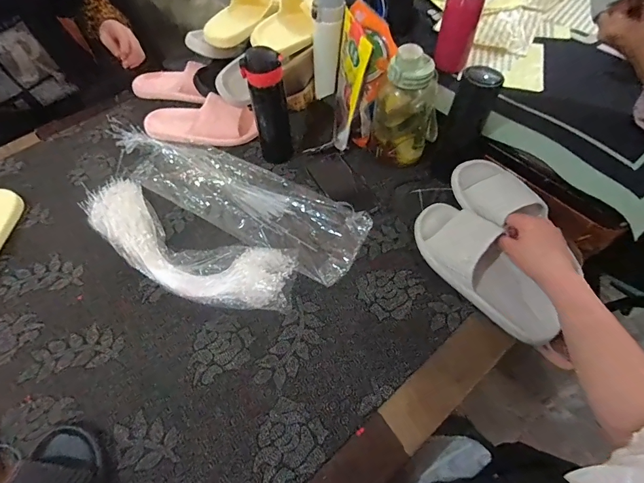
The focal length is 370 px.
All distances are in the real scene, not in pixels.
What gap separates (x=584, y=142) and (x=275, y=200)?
0.528m

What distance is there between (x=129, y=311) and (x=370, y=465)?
16.84 inches

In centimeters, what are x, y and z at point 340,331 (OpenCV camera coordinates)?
(2.8, 13.7, 56.5)

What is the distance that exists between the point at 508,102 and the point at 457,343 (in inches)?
17.75

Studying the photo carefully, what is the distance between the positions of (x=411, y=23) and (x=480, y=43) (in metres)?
0.153

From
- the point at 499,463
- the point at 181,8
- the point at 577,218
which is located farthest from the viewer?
the point at 181,8

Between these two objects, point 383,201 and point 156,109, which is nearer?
point 383,201

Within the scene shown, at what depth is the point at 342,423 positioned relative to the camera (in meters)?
0.493

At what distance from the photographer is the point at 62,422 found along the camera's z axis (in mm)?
496

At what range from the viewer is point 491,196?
0.617m

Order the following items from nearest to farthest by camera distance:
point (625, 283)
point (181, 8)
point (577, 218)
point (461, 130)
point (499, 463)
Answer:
1. point (499, 463)
2. point (577, 218)
3. point (461, 130)
4. point (625, 283)
5. point (181, 8)

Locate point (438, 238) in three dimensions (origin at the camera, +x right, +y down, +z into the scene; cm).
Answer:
(18.7, -0.5, 59.2)

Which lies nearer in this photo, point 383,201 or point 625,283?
point 383,201

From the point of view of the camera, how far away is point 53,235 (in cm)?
67.9

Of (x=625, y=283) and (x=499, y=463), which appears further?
(x=625, y=283)

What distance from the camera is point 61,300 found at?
23.84 inches

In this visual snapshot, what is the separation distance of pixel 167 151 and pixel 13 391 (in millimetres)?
481

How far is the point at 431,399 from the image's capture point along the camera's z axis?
0.503 m

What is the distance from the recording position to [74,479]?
0.446 meters

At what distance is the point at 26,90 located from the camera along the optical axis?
33.66 inches

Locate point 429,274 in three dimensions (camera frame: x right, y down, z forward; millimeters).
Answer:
(175, 54, 605)

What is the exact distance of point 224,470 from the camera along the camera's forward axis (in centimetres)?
46.7

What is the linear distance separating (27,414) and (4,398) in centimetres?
4.9
